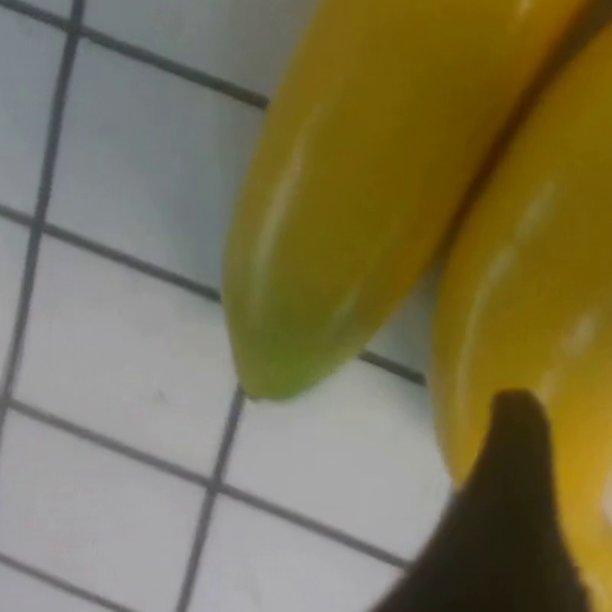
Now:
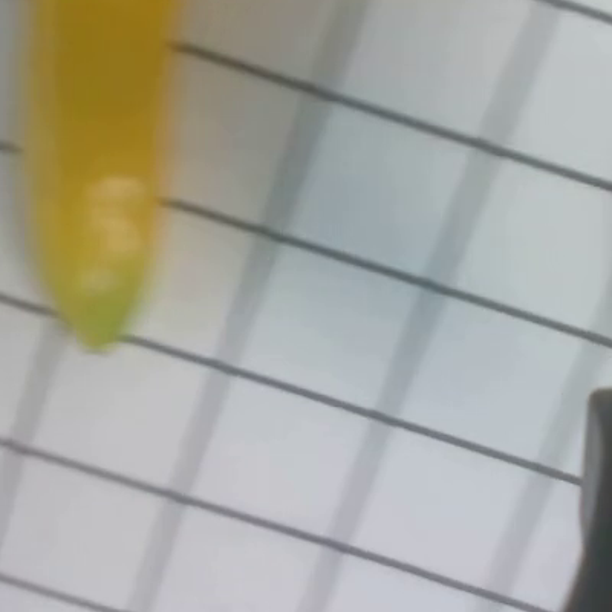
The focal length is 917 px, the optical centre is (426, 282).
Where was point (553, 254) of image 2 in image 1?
out of view
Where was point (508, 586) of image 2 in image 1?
out of view
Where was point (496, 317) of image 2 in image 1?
out of view
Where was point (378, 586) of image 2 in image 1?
out of view
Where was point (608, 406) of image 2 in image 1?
on the gripper
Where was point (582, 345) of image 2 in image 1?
out of view
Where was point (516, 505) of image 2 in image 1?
out of view
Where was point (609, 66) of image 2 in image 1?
out of view
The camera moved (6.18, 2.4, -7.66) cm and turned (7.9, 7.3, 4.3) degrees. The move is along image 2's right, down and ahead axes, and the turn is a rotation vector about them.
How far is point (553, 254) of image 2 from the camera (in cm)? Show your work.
Match in image 1: out of view, so can't triangulate
Depth ≈ 25.1 cm
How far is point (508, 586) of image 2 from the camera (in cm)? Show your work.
Match in image 1: out of view, so can't triangulate
Depth ≈ 26.5 cm
